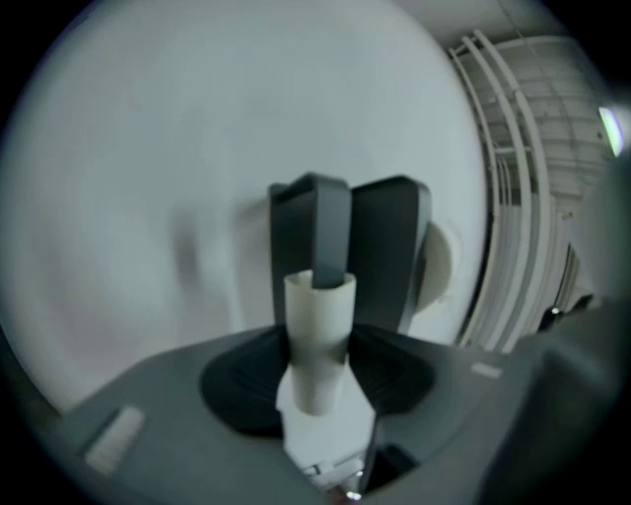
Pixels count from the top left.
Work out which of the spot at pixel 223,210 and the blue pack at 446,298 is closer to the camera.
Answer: Not in the image.
Give me the range from the camera to the spot at pixel 239,269. I need it in mm.
Answer: About 146 mm.
What depth would a depth sensor at the camera report for the tube at 319,335 (mm)?
Answer: About 71 mm.
Please compute the straight-line distance between the spot at pixel 214,263 and the spot at pixel 403,177. I need it in mm.
Answer: About 188 mm.
